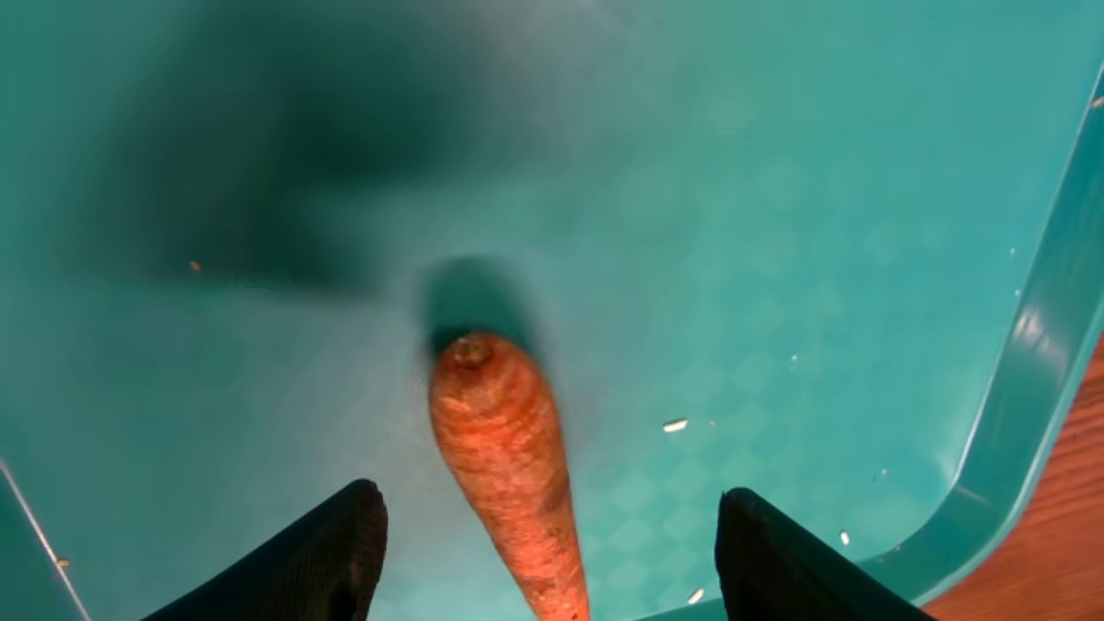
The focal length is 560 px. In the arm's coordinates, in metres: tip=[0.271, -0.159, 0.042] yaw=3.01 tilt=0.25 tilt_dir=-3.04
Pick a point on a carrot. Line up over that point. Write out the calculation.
Carrot: pixel (492, 406)
Where the gripper would land: (522, 433)
Error right in the image: about -0.006 m
Error up in the image: about 0.007 m
Image right, in the arm's axes = (cos(yaw), sin(yaw)) = (cos(3.01), sin(3.01)) = (-0.991, 0.131)
Image up, in the arm's axes = (-sin(yaw), cos(yaw)) = (-0.131, -0.991)
Move = error right * image right + error up * image up = -0.006 * (-0.991, 0.131) + 0.007 * (-0.131, -0.991) = (0.005, -0.008) m
Goal = tip + move = (0.271, -0.159) + (0.005, -0.008) = (0.276, -0.167) m
Distance to move = sqrt(0.005^2 + (-0.008)^2) = 0.009 m
Already lined up (within 0.02 m)? 0.009 < 0.02, so yes
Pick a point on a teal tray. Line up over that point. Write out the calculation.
Teal tray: pixel (715, 188)
Where the gripper would land: (522, 433)
Error right in the image: about 0.053 m
Error up in the image: about 0.043 m
Image right, in the arm's axes = (cos(yaw), sin(yaw)) = (cos(3.01), sin(3.01)) = (-0.991, 0.131)
Image up, in the arm's axes = (-sin(yaw), cos(yaw)) = (-0.131, -0.991)
Move = error right * image right + error up * image up = 0.053 * (-0.991, 0.131) + 0.043 * (-0.131, -0.991) = (-0.058, -0.036) m
Goal = tip + move = (0.271, -0.159) + (-0.058, -0.036) = (0.213, -0.195) m
Distance to move = sqrt((-0.058)^2 + (-0.036)^2) = 0.068 m
Already lined up (within 0.02 m)? 0.068 >= 0.02, so no
